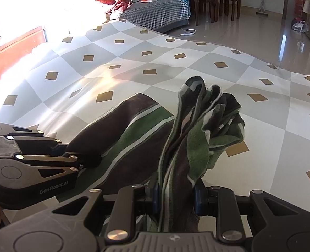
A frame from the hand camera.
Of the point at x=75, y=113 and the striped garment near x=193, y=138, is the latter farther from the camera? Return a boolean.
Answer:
false
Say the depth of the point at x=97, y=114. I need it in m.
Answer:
0.450 meters
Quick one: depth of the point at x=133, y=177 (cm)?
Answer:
22.0 centimeters
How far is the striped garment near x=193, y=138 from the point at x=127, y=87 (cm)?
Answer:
43.9 centimeters
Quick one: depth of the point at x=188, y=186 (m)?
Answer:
0.105 meters
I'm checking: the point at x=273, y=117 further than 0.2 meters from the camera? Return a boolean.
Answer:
true
